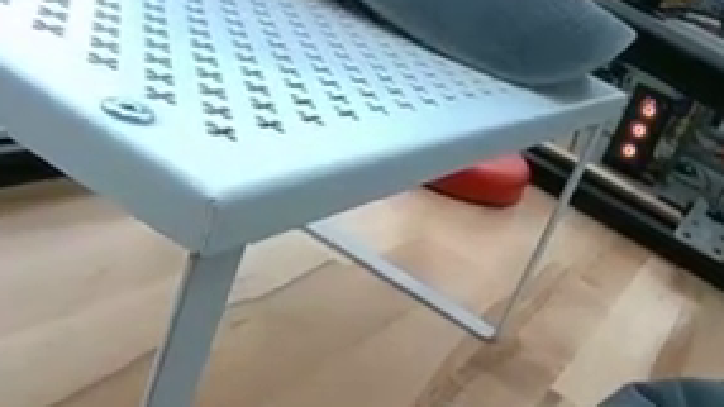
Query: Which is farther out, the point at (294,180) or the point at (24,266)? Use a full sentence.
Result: Measured from the camera, the farther of the point at (294,180) and the point at (24,266) is the point at (24,266).
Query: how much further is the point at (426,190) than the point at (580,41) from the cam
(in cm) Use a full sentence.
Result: The depth gap between the point at (580,41) and the farther point at (426,190) is 35 cm.
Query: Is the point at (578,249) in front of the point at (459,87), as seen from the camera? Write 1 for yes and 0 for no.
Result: 0
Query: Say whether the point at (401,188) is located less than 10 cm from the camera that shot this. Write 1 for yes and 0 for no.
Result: 0
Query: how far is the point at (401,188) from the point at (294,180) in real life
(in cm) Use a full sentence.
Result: The distance separating the point at (294,180) and the point at (401,188) is roughly 5 cm.
